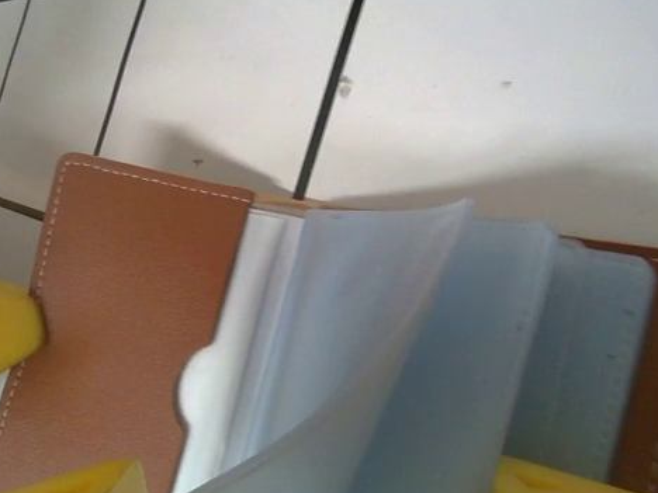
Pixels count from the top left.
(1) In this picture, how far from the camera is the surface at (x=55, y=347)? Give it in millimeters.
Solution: The depth is 147 millimeters.
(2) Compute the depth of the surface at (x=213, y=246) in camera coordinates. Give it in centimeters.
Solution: The surface at (x=213, y=246) sits about 14.1 centimeters away.
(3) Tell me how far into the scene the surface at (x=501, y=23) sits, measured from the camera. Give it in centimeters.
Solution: The surface at (x=501, y=23) sits about 12.2 centimeters away.
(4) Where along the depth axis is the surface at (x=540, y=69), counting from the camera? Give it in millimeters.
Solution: The camera is 115 millimeters from the surface at (x=540, y=69).
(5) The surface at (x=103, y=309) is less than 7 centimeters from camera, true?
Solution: No.
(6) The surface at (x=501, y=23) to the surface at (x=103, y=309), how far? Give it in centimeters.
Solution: It's about 11.8 centimeters.
